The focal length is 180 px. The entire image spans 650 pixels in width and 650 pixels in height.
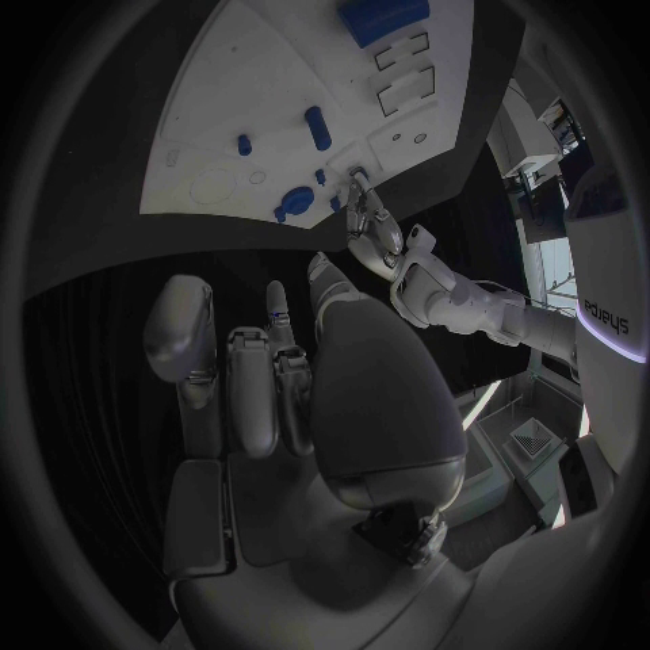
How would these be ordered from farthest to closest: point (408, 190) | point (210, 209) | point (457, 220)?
1. point (457, 220)
2. point (408, 190)
3. point (210, 209)

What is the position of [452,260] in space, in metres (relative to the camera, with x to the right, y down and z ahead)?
(0.918, -0.354, 1.040)

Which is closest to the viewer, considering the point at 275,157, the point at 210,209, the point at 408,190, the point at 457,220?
the point at 275,157

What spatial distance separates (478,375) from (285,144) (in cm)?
157.2

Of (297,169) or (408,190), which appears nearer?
(297,169)

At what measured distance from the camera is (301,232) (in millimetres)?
477

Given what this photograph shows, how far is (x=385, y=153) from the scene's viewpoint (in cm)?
23.9

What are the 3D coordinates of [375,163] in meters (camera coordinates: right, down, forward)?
(0.097, -0.229, 0.265)

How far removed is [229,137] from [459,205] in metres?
1.46

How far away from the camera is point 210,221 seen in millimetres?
254

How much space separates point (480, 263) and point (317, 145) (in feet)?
4.67

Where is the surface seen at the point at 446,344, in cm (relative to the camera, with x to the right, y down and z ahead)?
(84.6, 11.1, 105.5)

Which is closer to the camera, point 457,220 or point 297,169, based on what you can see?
point 297,169

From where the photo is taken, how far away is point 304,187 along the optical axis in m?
0.28

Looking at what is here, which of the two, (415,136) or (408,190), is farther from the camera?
(408,190)

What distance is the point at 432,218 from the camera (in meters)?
1.01

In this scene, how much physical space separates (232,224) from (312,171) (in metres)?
0.17

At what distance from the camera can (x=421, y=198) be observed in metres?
0.49

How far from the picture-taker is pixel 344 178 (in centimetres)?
28.0

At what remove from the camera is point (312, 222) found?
17.23 inches

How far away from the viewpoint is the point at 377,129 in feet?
0.63

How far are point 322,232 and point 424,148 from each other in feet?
1.15

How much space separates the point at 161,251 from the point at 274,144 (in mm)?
257
